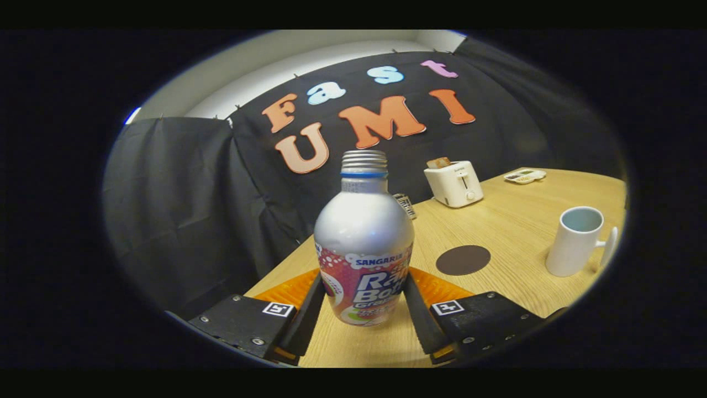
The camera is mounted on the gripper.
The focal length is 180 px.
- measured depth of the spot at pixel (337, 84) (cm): 79.2
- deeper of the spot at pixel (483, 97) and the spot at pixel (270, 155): spot at pixel (270, 155)
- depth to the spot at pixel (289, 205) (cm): 107.6
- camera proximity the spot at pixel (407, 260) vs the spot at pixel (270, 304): spot at pixel (270, 304)
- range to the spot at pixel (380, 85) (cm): 74.3
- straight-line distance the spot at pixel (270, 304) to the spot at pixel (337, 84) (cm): 111.0
